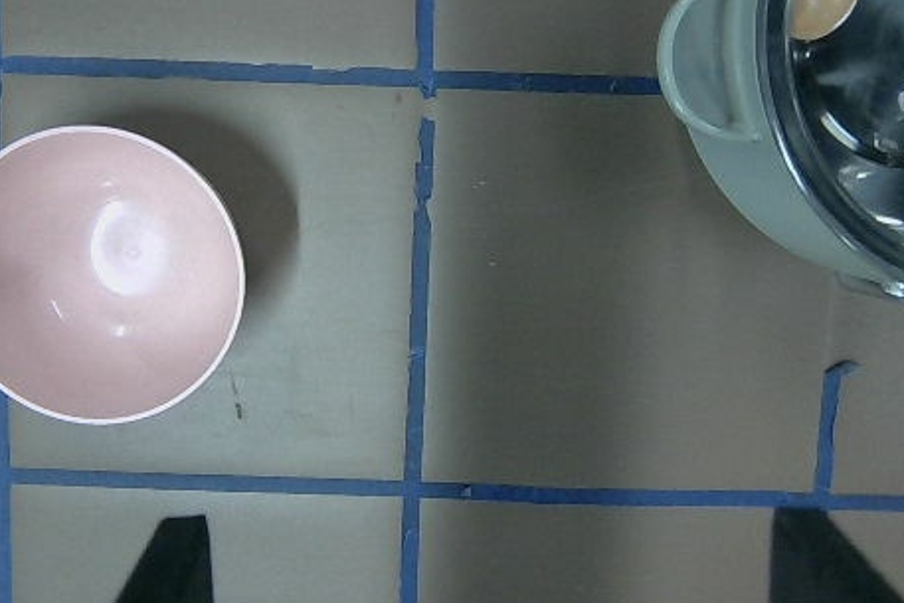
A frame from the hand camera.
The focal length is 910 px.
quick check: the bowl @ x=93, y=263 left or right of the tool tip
left
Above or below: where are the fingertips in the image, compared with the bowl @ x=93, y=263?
below
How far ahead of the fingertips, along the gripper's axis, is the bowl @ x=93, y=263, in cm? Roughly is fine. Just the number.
35
